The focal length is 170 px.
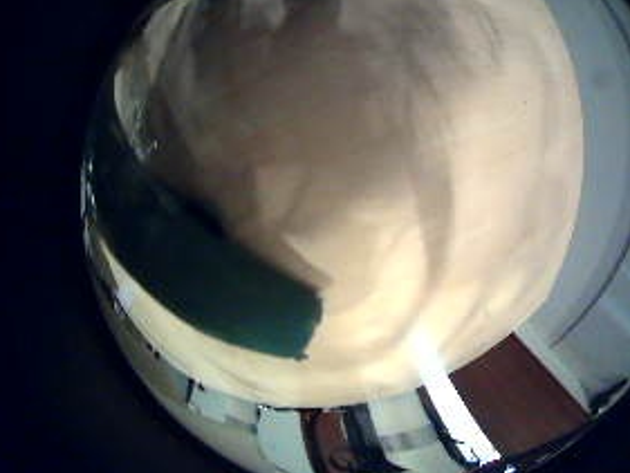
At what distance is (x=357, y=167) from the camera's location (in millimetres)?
49

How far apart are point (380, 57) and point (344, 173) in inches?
1.60

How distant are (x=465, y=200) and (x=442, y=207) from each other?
0.47 inches

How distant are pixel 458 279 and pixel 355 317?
6.0 cm

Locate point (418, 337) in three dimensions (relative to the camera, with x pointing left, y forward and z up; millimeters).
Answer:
(-64, 100, -77)

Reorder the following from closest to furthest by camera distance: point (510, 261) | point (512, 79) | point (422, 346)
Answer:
point (512, 79) → point (510, 261) → point (422, 346)

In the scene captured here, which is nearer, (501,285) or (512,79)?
(512,79)

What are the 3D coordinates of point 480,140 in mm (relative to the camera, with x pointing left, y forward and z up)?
(-61, 35, 35)

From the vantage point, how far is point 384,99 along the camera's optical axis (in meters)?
0.04

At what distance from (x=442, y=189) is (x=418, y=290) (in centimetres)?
5.3

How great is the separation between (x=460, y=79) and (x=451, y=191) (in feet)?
0.15

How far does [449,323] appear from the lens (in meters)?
0.09

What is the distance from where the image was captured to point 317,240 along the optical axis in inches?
2.51

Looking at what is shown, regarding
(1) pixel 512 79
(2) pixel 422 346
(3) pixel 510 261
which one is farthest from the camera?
(2) pixel 422 346

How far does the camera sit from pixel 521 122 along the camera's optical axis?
2.4cm

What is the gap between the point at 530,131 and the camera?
2.4 centimetres

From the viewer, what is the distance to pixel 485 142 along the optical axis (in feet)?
0.12

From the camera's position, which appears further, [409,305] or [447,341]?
[447,341]

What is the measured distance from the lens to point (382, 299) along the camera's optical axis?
7.8 cm

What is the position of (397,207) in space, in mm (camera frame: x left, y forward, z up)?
(-29, 54, 10)

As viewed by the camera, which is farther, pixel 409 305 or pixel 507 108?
pixel 409 305

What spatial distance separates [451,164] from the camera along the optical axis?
43 mm
